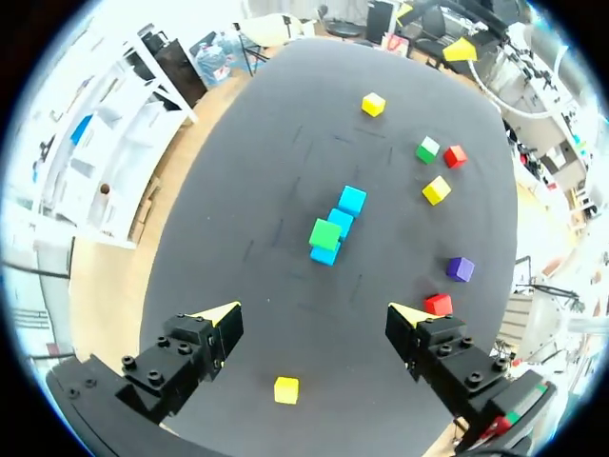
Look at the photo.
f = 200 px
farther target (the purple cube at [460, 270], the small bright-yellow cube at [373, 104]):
small bright-yellow cube
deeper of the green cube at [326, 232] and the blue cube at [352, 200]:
blue cube
